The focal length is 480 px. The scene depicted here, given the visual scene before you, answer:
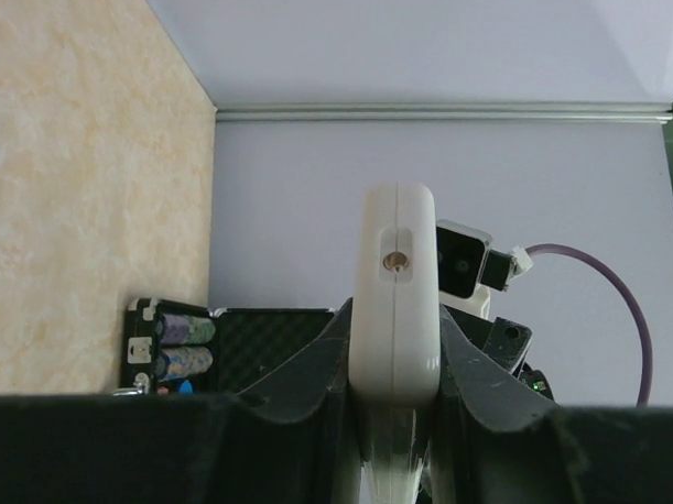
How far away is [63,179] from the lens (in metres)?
0.471

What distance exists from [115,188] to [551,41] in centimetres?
69.0

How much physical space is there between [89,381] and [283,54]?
0.567 metres

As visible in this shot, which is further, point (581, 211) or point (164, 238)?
point (581, 211)

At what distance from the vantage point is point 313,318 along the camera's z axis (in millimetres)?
833

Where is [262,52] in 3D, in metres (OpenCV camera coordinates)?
(-0.119, -0.328, 0.798)

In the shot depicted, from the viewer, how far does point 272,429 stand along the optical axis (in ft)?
0.144

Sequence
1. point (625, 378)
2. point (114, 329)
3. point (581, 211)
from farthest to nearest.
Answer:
point (581, 211)
point (625, 378)
point (114, 329)

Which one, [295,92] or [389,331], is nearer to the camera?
[389,331]

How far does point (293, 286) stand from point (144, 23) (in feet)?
1.604

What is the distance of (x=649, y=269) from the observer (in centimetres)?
89.3

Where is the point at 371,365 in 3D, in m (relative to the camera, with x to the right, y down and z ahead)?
(0.007, 0.021, 0.089)

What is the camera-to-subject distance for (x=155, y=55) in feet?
2.213

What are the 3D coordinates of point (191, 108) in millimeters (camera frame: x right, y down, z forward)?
(-233, -233, 803)

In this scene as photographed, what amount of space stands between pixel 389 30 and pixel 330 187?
32.7cm

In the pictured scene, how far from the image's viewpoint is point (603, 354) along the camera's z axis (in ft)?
2.821

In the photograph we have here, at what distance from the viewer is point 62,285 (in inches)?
18.45

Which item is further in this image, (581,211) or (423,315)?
(581,211)

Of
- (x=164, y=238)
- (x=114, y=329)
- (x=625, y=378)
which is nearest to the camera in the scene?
(x=114, y=329)

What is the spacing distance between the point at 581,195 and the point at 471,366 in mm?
978

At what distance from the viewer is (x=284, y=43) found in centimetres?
77.5

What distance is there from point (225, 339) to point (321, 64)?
0.490 metres

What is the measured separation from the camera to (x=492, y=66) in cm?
82.8
